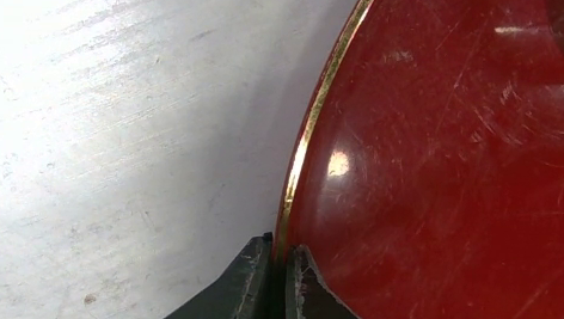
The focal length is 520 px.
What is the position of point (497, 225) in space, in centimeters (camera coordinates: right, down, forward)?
(6.8, 2.1, 15.9)

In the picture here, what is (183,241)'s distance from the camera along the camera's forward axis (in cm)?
14.9

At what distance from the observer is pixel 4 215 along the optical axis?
140 millimetres

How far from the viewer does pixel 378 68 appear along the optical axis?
0.139 meters

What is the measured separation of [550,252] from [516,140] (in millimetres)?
43

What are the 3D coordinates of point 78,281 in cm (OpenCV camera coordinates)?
(-5.8, 3.5, 14.8)

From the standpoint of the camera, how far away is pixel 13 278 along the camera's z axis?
145 millimetres

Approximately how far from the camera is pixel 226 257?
0.153 metres

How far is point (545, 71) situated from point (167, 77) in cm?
10.6

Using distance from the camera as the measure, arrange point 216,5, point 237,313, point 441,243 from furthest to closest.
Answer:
point 441,243
point 216,5
point 237,313

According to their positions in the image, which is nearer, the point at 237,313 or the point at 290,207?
the point at 237,313

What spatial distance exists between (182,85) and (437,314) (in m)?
0.107

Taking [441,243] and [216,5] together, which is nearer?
[216,5]

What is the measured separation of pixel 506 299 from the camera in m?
0.168

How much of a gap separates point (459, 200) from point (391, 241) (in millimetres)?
24

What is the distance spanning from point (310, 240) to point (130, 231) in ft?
0.167

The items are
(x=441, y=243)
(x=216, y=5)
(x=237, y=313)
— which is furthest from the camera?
(x=441, y=243)

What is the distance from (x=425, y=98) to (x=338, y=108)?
0.025 m

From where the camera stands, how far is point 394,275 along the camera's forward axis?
0.157 metres

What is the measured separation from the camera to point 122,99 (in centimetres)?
13.7

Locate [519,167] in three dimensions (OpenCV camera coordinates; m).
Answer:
(0.072, 0.003, 0.155)

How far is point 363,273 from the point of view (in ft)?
0.508

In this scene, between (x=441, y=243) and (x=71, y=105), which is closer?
(x=71, y=105)
